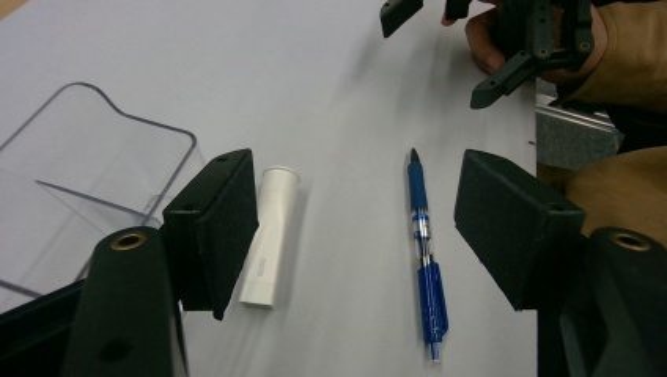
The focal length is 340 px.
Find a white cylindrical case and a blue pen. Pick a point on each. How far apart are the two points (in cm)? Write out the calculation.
White cylindrical case: pixel (276, 198), depth ≈ 21.7 cm
Blue pen: pixel (431, 292), depth ≈ 20.6 cm
Gap in the image plane ≈ 11.2 cm
Depth gap = 21.7 - 20.6 = 1.1 cm
Total distance = √(gap in the image plane² + depth gap²) = √(11.2² + 1.1²) = 11.3 cm
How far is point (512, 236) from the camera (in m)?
0.08
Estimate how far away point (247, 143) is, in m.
0.27
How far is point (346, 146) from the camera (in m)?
0.27
